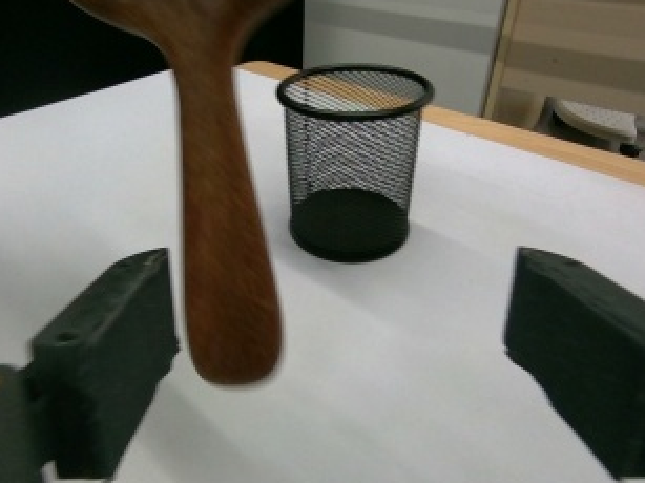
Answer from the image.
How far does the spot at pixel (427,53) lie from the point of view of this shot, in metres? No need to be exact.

1.51 m

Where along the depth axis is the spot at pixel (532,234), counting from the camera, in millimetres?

320 mm

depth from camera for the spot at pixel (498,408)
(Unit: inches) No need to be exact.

8 in

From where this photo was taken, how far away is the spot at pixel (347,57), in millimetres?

1719 mm

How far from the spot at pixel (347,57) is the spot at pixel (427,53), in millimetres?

336 mm

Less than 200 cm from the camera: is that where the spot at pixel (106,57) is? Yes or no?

Yes

